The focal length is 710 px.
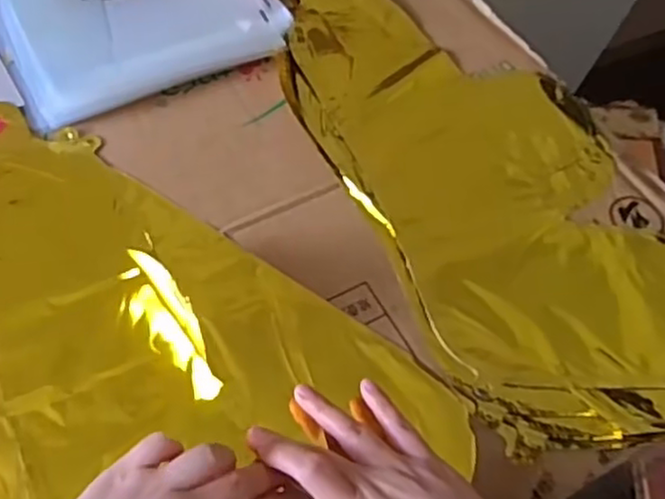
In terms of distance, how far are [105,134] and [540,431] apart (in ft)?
1.187

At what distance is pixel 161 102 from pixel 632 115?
769mm

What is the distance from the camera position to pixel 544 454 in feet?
1.509

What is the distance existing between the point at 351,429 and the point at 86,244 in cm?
21.5

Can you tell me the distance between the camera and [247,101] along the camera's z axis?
0.555m

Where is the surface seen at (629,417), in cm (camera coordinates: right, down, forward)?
(18.2, 10.4, 48.3)

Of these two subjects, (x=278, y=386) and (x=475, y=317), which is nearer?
(x=278, y=386)

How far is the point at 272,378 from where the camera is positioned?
1.474 ft

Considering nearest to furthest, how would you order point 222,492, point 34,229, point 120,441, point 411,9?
point 222,492 < point 120,441 < point 34,229 < point 411,9

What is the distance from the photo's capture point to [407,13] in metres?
0.626

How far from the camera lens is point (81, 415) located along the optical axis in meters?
0.417

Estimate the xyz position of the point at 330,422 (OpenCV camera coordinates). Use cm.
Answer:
(-0.2, 10.1, 42.2)

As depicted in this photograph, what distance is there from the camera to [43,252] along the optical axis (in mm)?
461

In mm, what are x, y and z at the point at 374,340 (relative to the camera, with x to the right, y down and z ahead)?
(26, 59, 475)

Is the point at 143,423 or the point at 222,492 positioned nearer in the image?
the point at 222,492

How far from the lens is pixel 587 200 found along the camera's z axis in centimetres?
56.4

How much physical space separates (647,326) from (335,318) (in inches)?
8.23

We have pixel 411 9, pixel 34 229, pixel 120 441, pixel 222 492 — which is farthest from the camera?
pixel 411 9

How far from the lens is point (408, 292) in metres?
0.494

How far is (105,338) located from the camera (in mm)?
442

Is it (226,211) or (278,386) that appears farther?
(226,211)

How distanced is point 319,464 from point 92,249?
212 mm

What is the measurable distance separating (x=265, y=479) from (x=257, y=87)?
308mm
